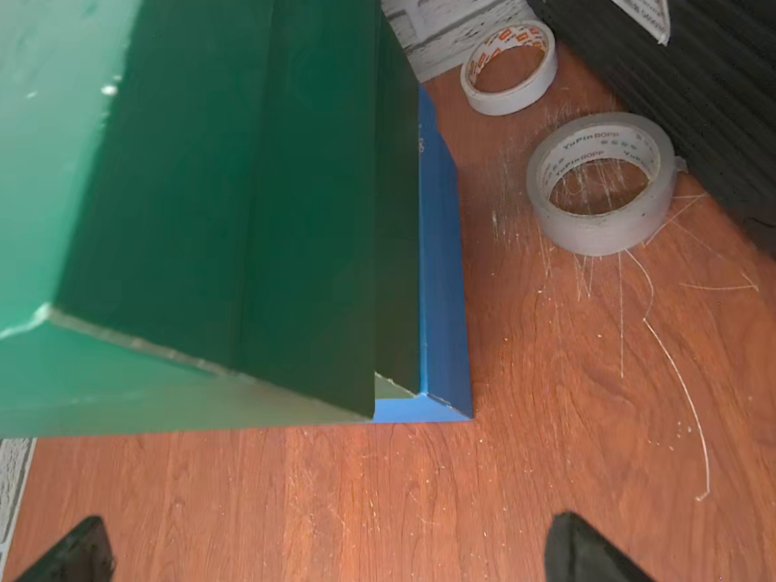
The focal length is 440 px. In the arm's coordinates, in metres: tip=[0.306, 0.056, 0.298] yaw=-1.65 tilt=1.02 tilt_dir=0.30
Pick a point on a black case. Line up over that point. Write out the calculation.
Black case: pixel (749, 72)
Going straight down, the gripper lands at: (548, 531)
Gap right in the picture ≈ 0.149 m
Gap up in the picture ≈ 0.191 m
Picture right, in the arm's axes = (cos(yaw), sin(yaw)) = (cos(-1.65), sin(-1.65)) = (-0.079, -0.997)
Picture up, in the arm's axes = (-sin(yaw), cos(yaw)) = (0.997, -0.079)
Move = gap right × picture right + gap up × picture up = 0.149 × (-0.079, -0.997) + 0.191 × (0.997, -0.079) = (0.179, -0.164) m
Goal = tip + move = (0.306, 0.056) + (0.179, -0.164) = (0.485, -0.108) m
Length of the move = √(0.179² + (-0.164)²) = 0.243 m
Lined up to begin with (within 0.02 m)? 0.243 ≥ 0.02, so no
